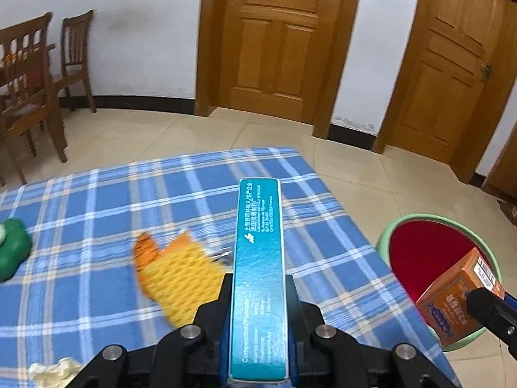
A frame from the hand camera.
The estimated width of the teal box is 1.8 cm.
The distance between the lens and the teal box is 9.1 cm.
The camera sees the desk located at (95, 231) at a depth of 27.1 cm.
